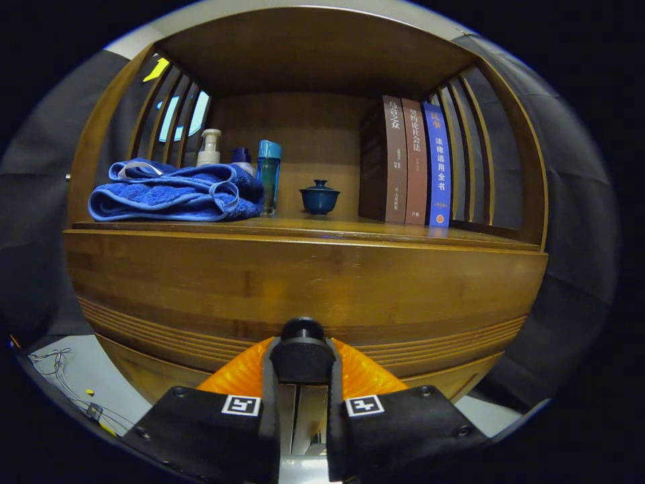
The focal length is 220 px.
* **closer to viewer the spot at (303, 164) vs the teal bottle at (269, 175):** the teal bottle at (269, 175)
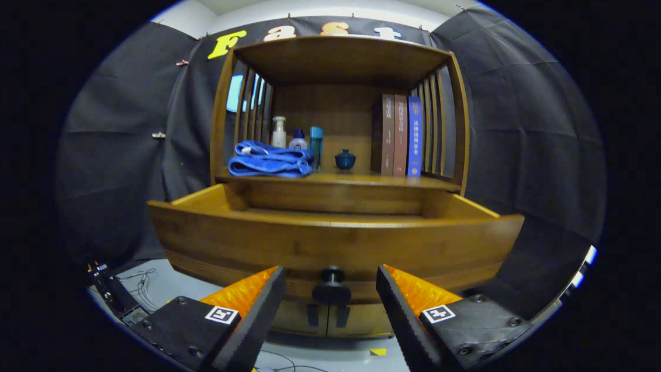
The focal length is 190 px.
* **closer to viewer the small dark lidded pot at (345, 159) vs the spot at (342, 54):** the spot at (342, 54)
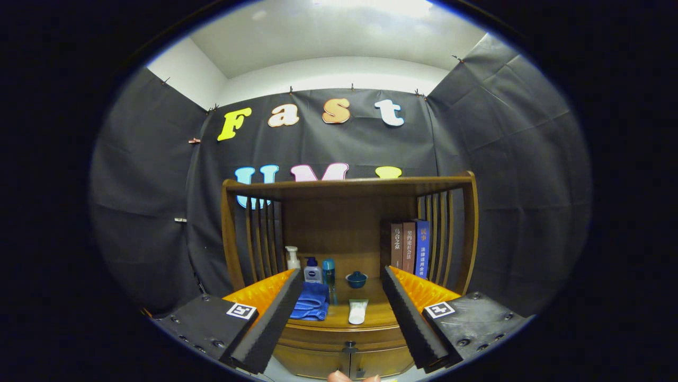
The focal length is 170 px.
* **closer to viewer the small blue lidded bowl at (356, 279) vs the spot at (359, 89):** the small blue lidded bowl at (356, 279)
